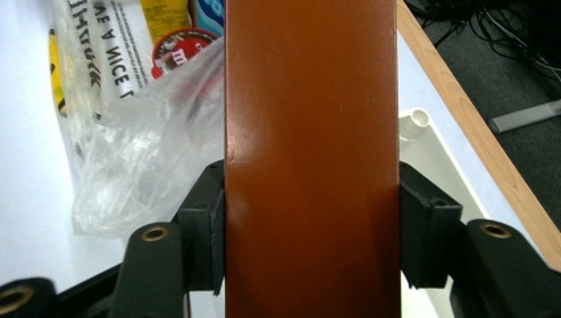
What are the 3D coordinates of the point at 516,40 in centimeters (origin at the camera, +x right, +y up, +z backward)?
(122.0, 61.2, -147.3)

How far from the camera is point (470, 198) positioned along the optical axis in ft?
0.763

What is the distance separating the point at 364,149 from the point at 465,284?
39mm

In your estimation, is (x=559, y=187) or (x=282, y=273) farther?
(x=559, y=187)

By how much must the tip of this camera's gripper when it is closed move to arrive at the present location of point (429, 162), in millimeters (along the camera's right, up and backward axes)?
(127, 4, -149)

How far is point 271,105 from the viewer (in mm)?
79

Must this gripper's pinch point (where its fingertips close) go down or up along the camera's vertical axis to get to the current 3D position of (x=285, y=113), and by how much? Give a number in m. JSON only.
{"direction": "up", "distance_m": 0.019}

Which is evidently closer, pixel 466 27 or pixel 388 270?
pixel 388 270

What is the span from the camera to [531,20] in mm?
1450

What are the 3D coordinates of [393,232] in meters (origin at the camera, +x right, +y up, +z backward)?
(0.031, -0.020, -0.079)

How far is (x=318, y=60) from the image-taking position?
0.080 m

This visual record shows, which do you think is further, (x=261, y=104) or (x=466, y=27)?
(x=466, y=27)

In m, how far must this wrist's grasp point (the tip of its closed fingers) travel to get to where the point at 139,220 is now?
0.149

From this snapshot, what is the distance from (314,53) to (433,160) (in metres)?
0.221

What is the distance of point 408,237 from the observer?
0.249 ft

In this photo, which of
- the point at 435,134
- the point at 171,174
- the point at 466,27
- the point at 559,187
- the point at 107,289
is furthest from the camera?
the point at 466,27

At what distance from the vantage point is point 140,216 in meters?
0.206

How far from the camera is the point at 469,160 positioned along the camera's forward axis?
343 mm

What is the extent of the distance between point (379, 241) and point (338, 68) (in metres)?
0.049

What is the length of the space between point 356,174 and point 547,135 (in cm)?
169.4

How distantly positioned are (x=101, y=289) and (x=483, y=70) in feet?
5.661

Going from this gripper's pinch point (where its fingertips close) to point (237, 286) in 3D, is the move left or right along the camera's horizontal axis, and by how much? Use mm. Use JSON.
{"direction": "left", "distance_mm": 20}

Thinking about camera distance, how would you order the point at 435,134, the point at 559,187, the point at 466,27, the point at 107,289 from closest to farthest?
the point at 107,289, the point at 435,134, the point at 559,187, the point at 466,27

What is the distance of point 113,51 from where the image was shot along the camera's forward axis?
31.7cm

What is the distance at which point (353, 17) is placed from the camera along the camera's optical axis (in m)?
0.080

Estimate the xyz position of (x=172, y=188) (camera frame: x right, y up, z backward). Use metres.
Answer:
(-0.079, -0.022, -0.210)

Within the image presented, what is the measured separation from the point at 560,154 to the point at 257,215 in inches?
67.47
